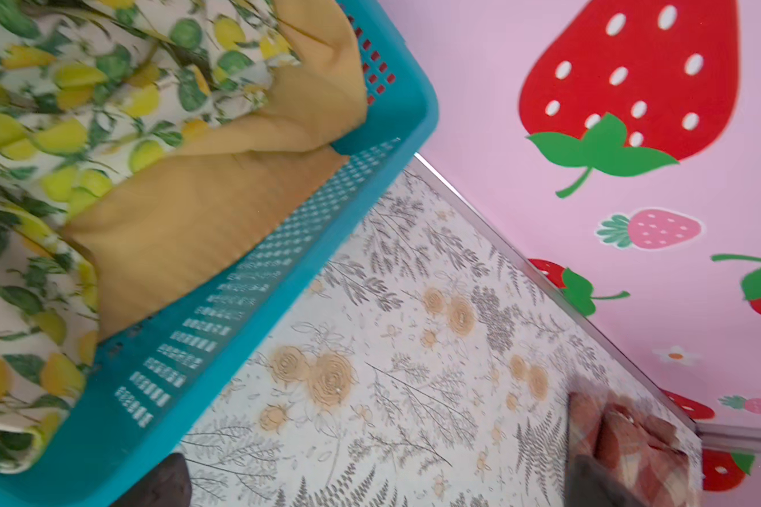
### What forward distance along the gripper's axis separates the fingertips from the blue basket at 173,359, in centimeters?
11.5 centimeters forward.

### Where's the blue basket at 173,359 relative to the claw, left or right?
That's left.

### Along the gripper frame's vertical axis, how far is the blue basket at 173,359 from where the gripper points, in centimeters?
The gripper should go 6.3 centimeters down.

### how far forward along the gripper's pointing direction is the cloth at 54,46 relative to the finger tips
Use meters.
It's 0.160 meters.

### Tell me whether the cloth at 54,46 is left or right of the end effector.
From what I can see, left.

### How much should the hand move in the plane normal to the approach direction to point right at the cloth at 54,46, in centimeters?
Shift 16.3 centimeters left and 9.0 centimeters up.

